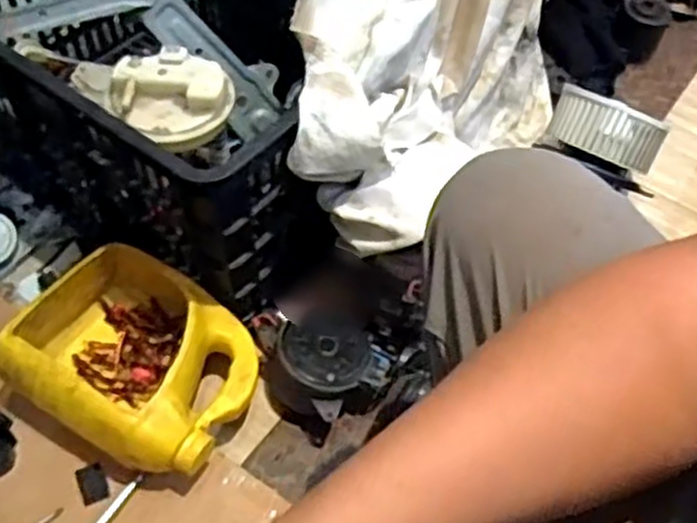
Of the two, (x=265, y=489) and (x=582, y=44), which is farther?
(x=582, y=44)

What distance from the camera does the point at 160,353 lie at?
84.6 cm

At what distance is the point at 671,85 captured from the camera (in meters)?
1.186

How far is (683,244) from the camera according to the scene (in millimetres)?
330

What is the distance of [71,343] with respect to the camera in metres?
0.860

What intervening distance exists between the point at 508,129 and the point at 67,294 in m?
0.621

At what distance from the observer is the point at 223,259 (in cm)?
78.3

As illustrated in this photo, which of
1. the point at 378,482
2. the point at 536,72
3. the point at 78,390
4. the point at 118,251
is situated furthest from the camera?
the point at 536,72

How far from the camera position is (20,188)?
1006mm

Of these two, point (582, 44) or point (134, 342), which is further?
point (582, 44)

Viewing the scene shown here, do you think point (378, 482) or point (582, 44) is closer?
point (378, 482)

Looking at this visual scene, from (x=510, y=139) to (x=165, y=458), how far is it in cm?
64.2

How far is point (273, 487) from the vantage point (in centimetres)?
78.8

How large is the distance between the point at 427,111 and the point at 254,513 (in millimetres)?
445

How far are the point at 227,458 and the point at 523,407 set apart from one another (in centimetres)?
54.5

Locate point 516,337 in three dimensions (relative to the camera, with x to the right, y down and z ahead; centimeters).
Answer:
(7.1, 3.2, 32.0)

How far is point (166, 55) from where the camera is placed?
30.31 inches

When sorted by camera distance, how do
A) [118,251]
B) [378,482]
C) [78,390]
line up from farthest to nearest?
[118,251] → [78,390] → [378,482]

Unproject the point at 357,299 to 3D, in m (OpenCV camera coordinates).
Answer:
(0.011, 0.042, 0.861)

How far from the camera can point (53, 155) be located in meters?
0.877

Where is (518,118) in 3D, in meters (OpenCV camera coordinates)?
(0.244, -0.204, 1.078)

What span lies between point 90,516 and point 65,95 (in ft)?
1.308
